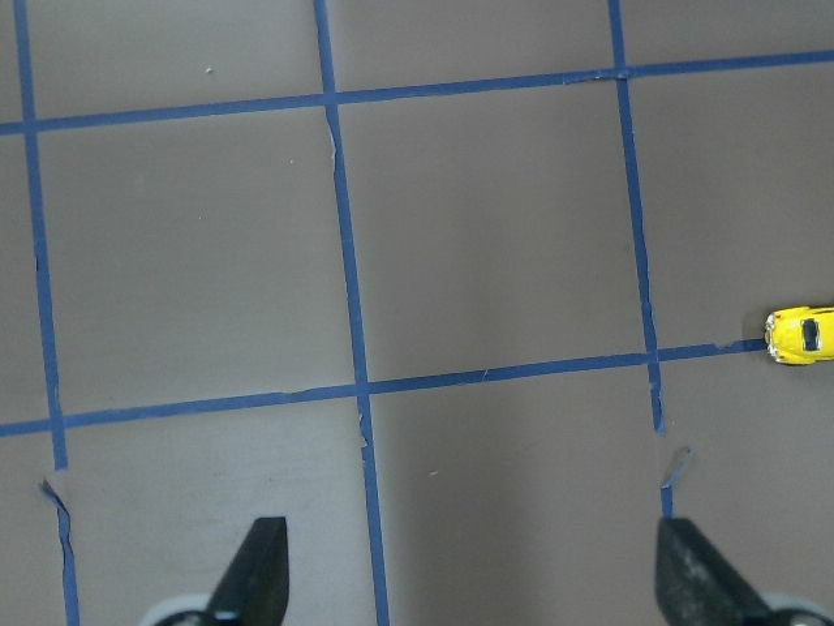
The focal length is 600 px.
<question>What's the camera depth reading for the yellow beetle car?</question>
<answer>48.0 cm.</answer>
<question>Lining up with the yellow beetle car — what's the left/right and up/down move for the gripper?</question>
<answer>29.1 cm right and 1.0 cm up.</answer>
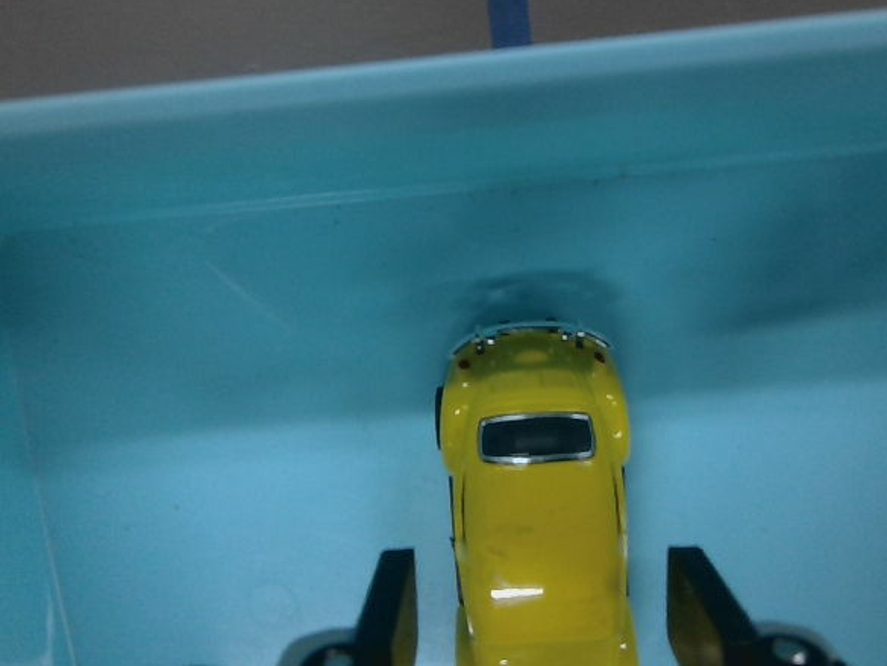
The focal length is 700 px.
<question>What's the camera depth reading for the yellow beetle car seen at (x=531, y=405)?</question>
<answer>15.8 cm.</answer>
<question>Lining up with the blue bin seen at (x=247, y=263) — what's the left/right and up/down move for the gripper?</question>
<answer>7.5 cm left and 7.4 cm up.</answer>
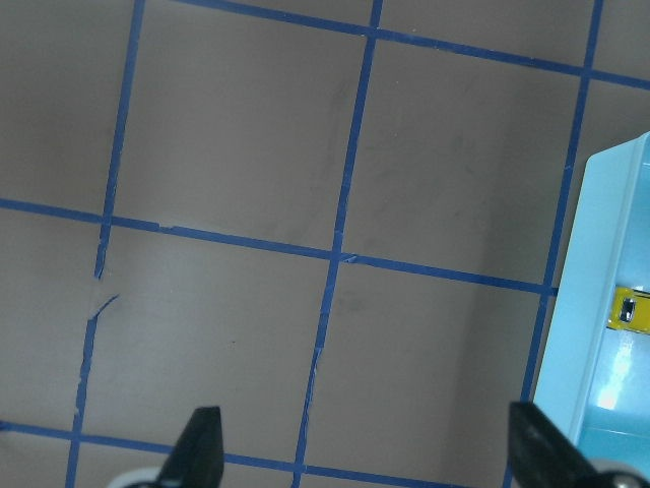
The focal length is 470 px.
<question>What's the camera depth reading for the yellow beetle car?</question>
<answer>49.1 cm.</answer>
